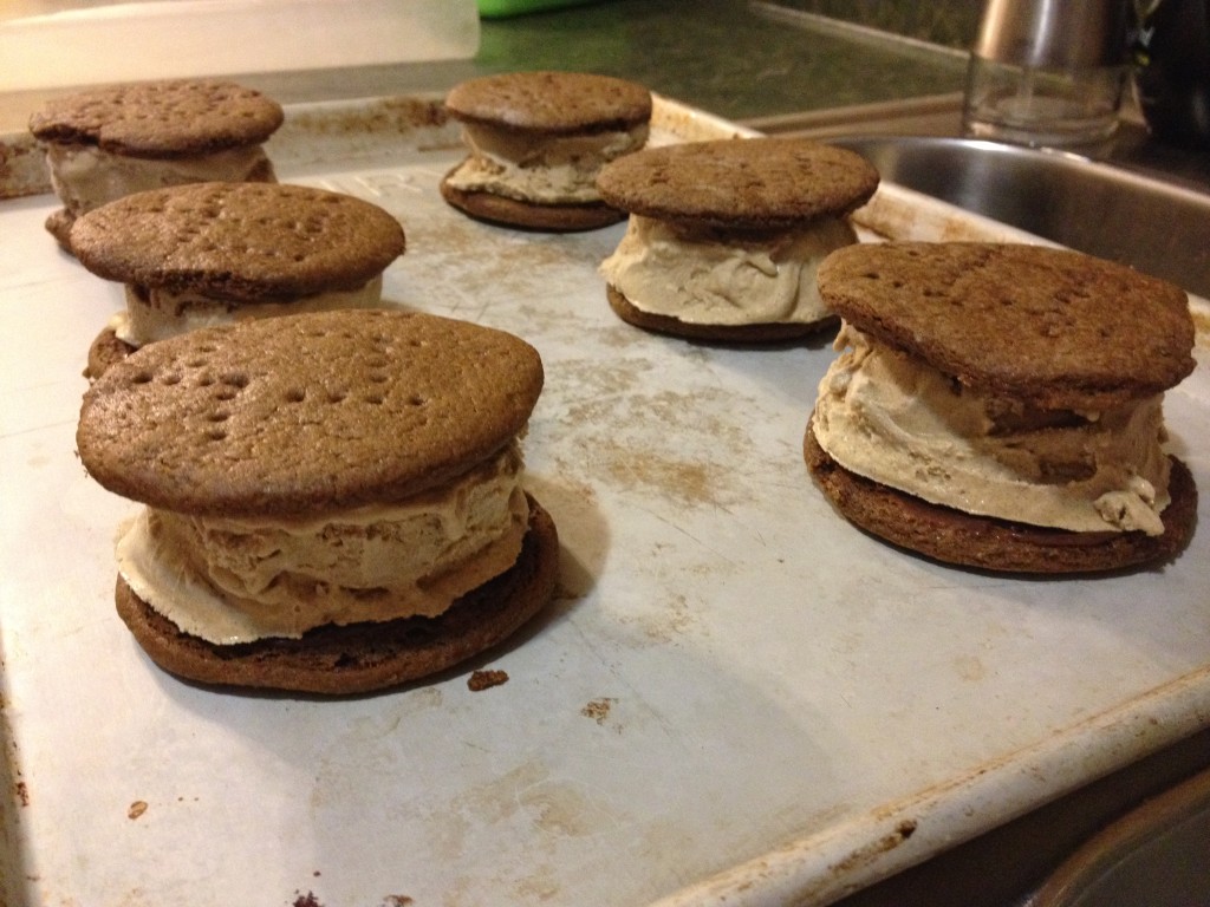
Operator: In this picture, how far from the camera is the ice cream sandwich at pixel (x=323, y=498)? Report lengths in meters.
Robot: about 0.269 meters
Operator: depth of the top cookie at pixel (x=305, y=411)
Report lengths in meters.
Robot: about 0.282 meters
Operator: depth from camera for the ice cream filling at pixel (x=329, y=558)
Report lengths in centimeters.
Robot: about 28.0 centimeters
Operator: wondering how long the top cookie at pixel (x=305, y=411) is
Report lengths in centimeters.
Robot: about 8.0 centimeters
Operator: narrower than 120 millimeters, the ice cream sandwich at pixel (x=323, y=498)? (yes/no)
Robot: yes
